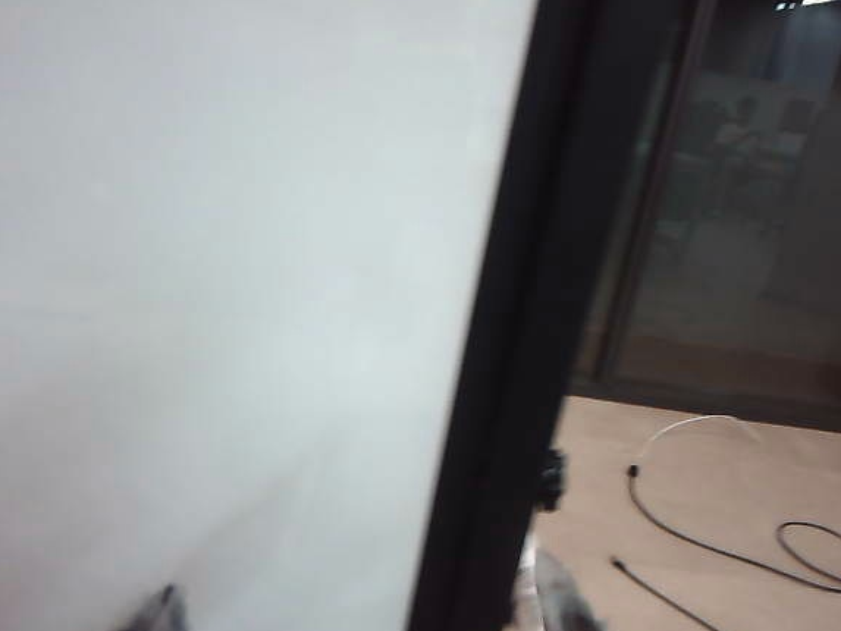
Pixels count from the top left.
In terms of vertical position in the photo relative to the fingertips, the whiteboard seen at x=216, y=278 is further up.
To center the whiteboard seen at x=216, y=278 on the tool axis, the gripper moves 6.5 cm left and 2.0 cm down.
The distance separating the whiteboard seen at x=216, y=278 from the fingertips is 15.5 cm.
